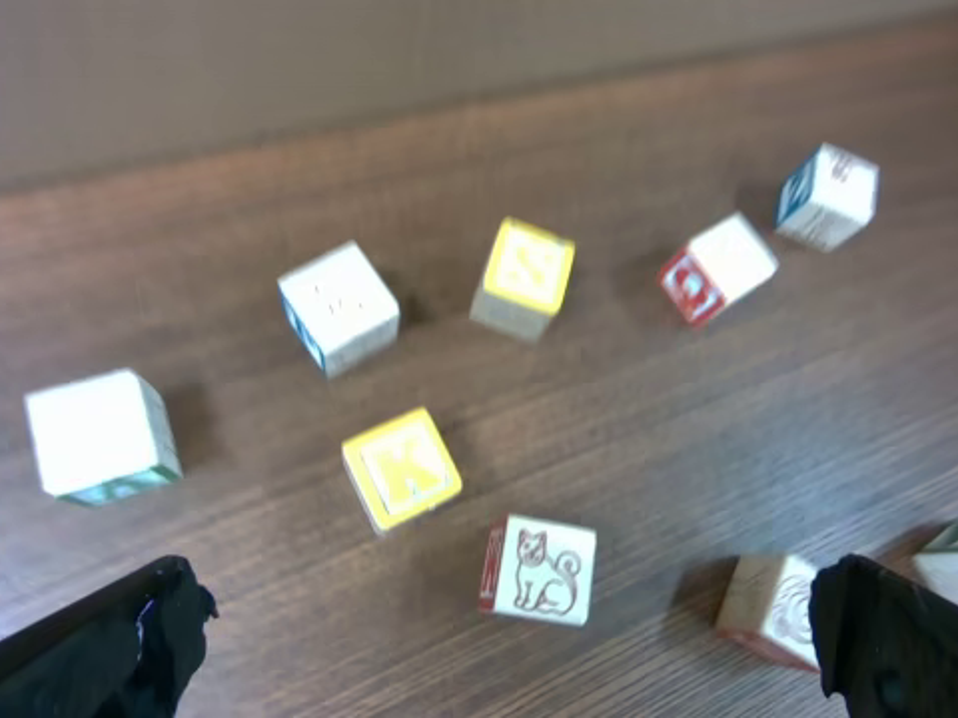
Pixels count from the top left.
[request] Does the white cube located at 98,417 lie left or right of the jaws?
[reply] left
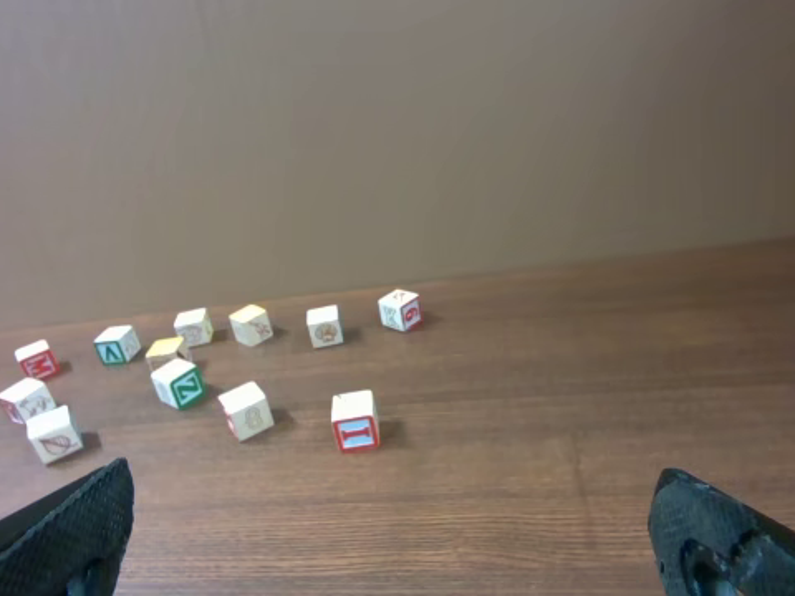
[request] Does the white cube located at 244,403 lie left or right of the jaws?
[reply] left
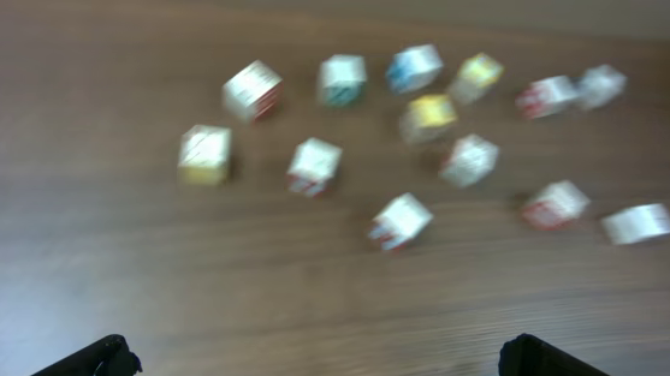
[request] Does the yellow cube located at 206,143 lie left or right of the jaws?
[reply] left
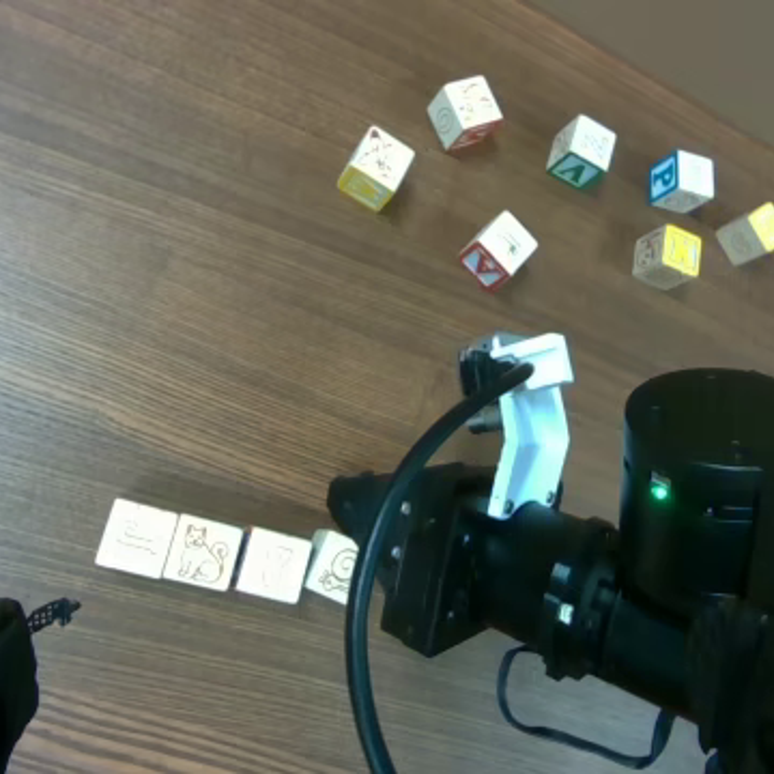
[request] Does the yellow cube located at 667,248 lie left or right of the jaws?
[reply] right
